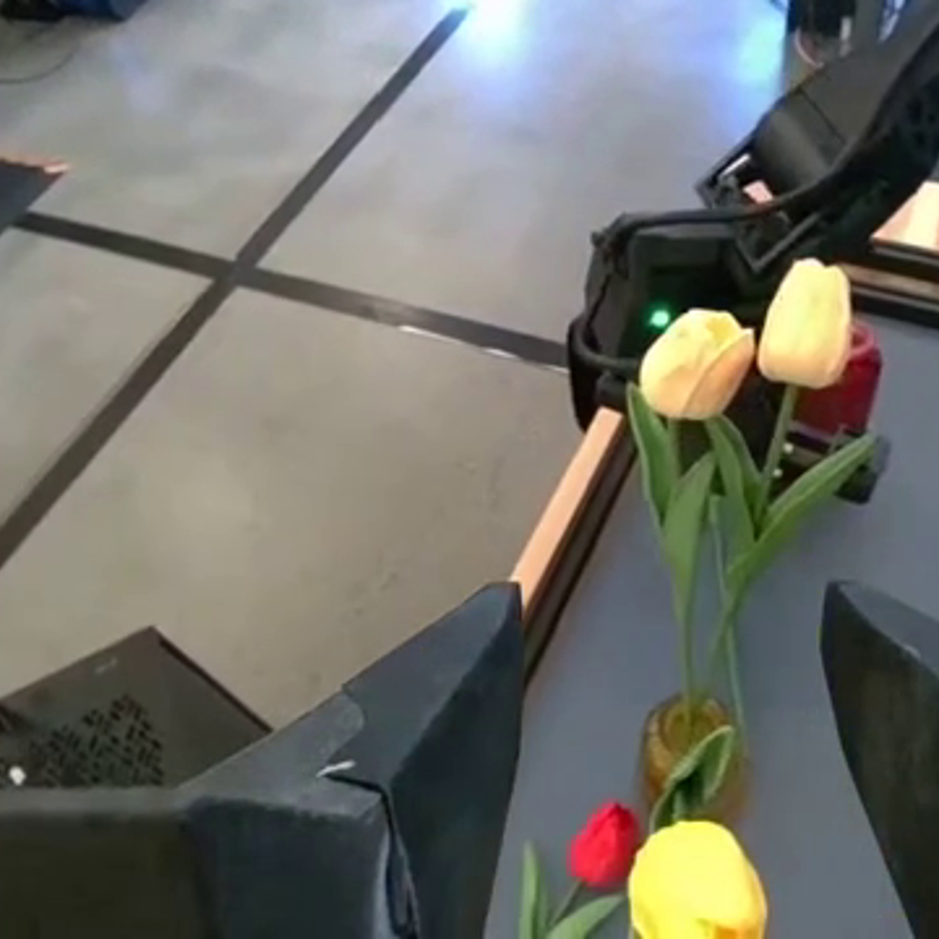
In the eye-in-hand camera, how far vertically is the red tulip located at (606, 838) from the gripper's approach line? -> Down: 28.9 centimetres.
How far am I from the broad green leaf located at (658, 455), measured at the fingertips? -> Approximately 23.9 centimetres.
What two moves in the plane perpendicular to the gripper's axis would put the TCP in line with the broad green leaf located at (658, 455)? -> Right: 1.5 centimetres and down: 5.4 centimetres.
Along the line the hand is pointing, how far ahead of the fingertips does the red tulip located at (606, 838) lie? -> Approximately 27.1 centimetres.
